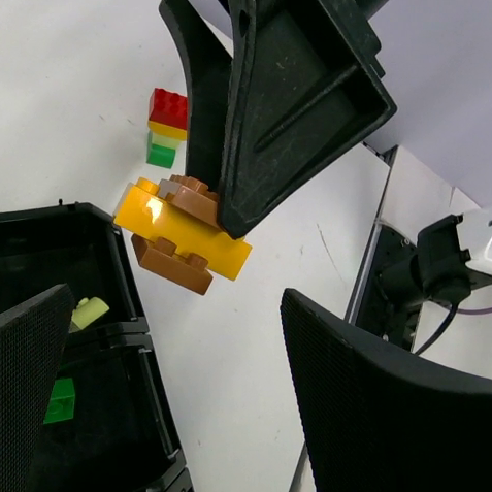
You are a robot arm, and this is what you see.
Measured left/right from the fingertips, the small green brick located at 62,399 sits one hundred one millimetres to the left.
